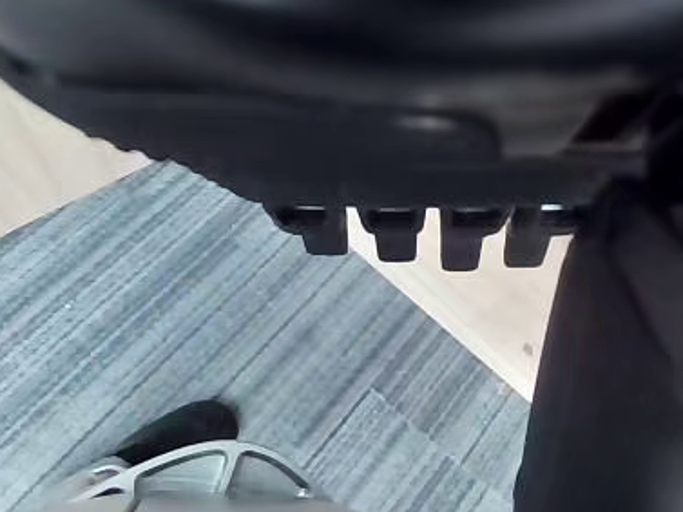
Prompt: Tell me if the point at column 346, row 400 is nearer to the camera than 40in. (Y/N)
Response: Y

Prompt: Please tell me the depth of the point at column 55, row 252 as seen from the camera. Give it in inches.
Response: about 24.1in

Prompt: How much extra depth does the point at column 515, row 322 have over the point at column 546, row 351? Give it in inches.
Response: about 20.5in

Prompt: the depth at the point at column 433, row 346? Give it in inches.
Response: about 24.8in

